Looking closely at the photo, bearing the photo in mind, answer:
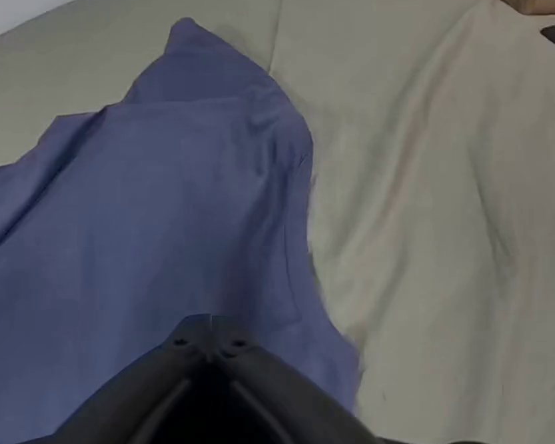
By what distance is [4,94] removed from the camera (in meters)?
0.572

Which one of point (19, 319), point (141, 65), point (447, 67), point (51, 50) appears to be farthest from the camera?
point (51, 50)

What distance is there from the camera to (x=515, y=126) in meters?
0.331

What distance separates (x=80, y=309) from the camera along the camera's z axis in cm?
29.4

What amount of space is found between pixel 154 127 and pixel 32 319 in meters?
0.245

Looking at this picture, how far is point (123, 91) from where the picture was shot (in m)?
0.476

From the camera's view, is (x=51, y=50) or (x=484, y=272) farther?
(x=51, y=50)

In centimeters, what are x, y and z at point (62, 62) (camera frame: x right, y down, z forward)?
(-39.8, -29.3, 58.3)

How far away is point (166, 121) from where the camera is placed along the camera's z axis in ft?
1.328

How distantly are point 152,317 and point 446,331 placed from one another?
0.712ft

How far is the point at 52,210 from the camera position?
35.9cm

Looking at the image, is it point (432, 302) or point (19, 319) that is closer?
point (432, 302)

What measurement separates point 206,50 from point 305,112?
6.81 inches

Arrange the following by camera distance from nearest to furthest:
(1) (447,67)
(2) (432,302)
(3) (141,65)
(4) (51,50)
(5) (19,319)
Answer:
(2) (432,302), (5) (19,319), (1) (447,67), (3) (141,65), (4) (51,50)

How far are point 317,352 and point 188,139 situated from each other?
251 millimetres

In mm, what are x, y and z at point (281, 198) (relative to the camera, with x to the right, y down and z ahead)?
(4, -20, 326)

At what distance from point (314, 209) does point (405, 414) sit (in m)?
0.174

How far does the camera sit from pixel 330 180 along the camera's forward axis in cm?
33.3

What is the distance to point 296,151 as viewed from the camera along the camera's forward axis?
35.0 cm

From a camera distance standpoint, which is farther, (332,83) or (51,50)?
(51,50)

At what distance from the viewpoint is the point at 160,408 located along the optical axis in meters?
0.072

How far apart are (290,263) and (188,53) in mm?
328

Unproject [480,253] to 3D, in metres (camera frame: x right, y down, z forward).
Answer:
(0.158, 0.029, 0.273)
